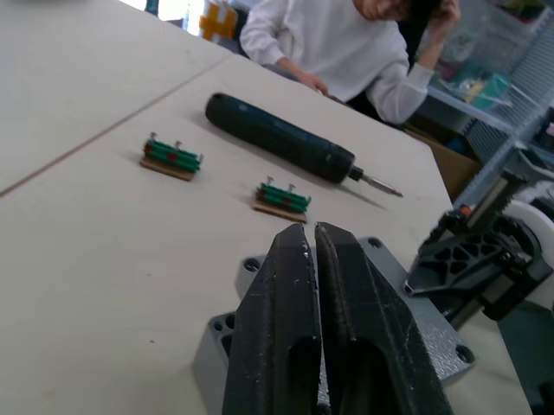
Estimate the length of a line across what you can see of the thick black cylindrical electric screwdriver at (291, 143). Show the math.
Physical size ≈ 23.3 cm
Endpoints: (207, 104), (401, 195)
Size in the image = √((401 − 207)² + (195 − 104)²) = 214 px
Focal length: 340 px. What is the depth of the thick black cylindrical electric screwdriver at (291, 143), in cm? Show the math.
Distance from the camera = focal length × physical size / size in the image = 340 × 23.3 / 214 = 37.0 cm
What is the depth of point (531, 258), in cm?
18.2
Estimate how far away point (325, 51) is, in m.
0.967
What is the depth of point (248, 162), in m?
0.342
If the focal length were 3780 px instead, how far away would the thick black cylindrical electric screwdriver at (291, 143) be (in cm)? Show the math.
Distance from the camera = focal length × physical size / size in the image = 3780 × 23.3 / 214 = 411.6 cm
